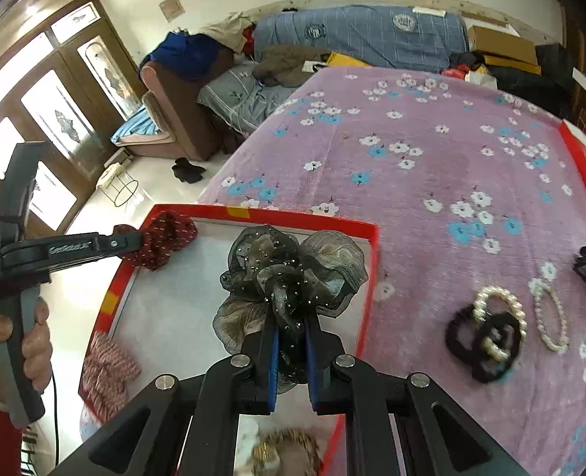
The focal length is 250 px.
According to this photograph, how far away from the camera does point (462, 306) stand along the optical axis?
0.543 feet

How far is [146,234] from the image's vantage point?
0.713ft

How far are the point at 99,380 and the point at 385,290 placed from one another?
0.951ft

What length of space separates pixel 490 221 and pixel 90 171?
3.587 m

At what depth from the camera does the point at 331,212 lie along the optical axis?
25.1 centimetres

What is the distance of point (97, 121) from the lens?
210.8 cm

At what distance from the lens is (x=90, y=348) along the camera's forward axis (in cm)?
17.1

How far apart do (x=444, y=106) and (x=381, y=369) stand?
423 mm

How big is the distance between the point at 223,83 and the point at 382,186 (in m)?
1.535

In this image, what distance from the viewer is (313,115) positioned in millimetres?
364

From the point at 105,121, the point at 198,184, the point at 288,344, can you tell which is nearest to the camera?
the point at 288,344

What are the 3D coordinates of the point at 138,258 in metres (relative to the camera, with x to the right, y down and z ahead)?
(-0.162, 0.020, 0.220)

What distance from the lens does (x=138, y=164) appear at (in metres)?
2.253

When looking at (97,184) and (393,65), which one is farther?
(97,184)

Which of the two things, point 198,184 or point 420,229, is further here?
point 198,184

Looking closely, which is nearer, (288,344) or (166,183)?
(288,344)

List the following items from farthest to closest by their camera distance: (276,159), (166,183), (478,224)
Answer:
1. (166,183)
2. (276,159)
3. (478,224)

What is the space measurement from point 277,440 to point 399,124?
1.321ft

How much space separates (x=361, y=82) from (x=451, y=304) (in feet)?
1.467

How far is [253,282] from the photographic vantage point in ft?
0.407

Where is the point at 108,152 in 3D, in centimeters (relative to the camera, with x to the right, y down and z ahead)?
(-242.4, -117.2, 241.2)

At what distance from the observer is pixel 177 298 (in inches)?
8.77

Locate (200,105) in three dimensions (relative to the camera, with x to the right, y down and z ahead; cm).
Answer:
(-63.2, -92.7, 143.8)
